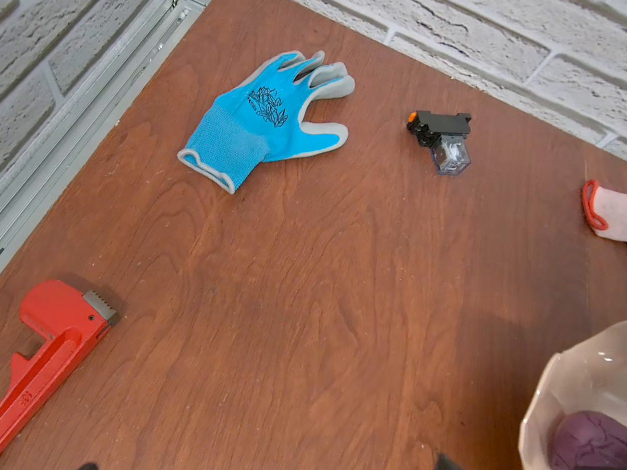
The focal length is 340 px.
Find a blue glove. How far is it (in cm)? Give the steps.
Pixel: (254, 128)
Opposite edges: (248, 78), (283, 159)
Span in the image = sqrt((283 - 248)^2 + (159 - 78)^2) = 88 px
Real span: about 9.5 cm
Depth = focal length * real span / span in the image = 340 * 9.5 / 88 = 36.7 cm
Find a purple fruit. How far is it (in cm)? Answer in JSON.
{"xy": [593, 440], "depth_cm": 24.9}
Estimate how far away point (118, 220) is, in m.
0.301
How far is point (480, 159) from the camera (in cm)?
41.5
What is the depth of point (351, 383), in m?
0.285
